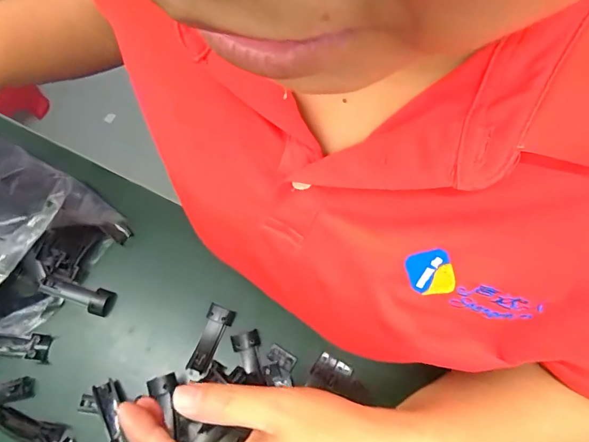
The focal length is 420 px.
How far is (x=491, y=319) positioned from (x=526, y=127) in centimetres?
11.0

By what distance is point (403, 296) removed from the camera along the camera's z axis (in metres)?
0.232

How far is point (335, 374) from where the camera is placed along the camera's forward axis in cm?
37.6

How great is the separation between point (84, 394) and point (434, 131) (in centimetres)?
36.2

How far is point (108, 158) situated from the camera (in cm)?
74.5

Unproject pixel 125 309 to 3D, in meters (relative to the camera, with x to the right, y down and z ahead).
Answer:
(-0.162, 0.085, 0.409)

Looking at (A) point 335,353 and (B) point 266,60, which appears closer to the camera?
(B) point 266,60

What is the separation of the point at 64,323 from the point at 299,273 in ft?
0.867

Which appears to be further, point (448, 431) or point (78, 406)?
point (78, 406)

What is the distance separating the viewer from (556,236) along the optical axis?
6.82 inches

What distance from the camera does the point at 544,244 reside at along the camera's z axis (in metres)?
0.178

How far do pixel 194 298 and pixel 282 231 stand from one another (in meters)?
0.182

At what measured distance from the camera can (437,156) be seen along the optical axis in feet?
0.577

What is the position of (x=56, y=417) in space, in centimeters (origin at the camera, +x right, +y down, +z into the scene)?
(-20.7, 17.1, 37.3)

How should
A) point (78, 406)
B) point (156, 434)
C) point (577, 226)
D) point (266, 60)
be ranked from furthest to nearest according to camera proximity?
point (78, 406) > point (156, 434) > point (577, 226) > point (266, 60)

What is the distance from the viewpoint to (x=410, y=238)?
0.214 metres

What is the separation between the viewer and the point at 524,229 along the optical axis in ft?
0.589

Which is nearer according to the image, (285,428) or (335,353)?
(285,428)

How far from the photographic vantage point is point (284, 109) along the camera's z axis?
0.721 feet

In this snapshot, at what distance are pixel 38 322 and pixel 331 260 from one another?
30.7 cm

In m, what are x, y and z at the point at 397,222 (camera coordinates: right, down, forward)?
(0.053, 0.001, 0.216)

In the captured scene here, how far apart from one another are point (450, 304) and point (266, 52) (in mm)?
175

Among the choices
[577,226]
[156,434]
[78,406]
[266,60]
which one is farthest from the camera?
[78,406]
